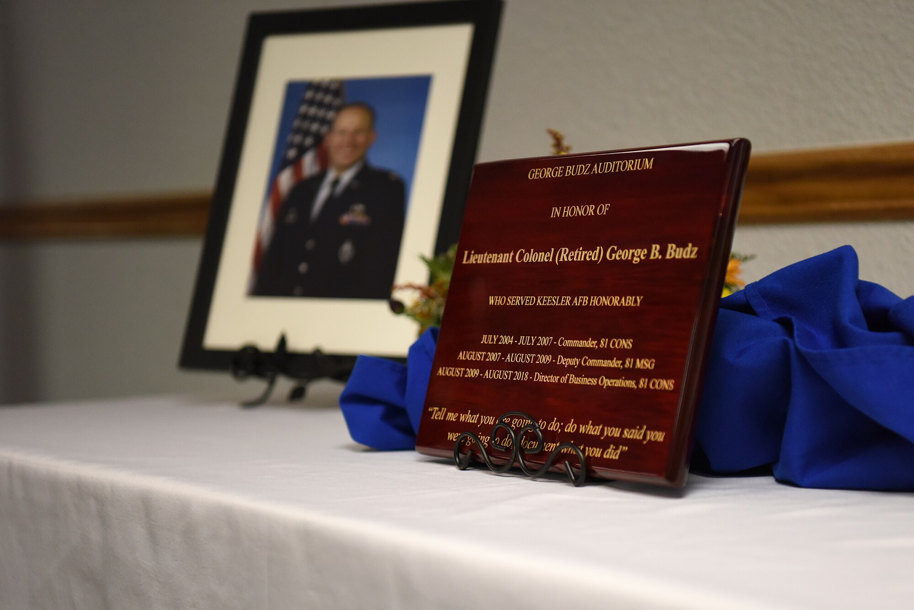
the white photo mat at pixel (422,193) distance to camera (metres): 1.19
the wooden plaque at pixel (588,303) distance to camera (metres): 0.81
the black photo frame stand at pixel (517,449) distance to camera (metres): 0.79
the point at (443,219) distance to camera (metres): 1.17
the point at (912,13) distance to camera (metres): 1.14
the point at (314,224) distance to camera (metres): 1.23
